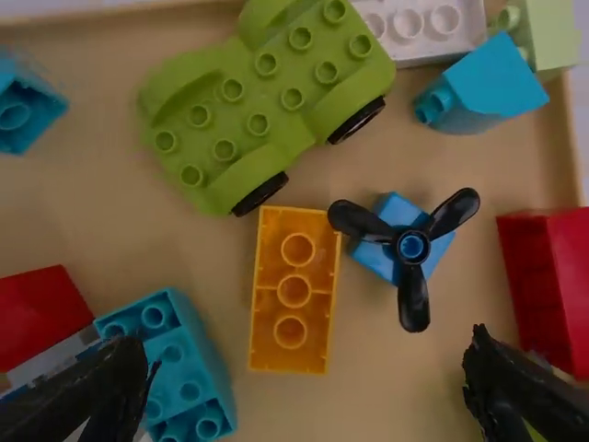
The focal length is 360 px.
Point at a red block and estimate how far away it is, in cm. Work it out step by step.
Location: (43, 308)
Endpoints: (9, 277), (48, 347)
Apparent size = √((48 − 9)² + (347 − 277)²) = 80 px
True size ≈ 3.1 cm
Distance = focal length × true size ÷ apparent size = 360 × 3.1 ÷ 80 = 13.9 cm
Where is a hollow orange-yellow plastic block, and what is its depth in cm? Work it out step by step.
Location: (297, 253)
Endpoints: (287, 371), (301, 209)
Apparent size = √((301 − 287)² + (371 − 209)²) = 163 px
True size ≈ 6.5 cm
Distance = focal length × true size ÷ apparent size = 360 × 6.5 ÷ 163 = 14.4 cm
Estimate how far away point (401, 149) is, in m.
0.165
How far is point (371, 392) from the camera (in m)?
0.167
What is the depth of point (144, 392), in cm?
9.5
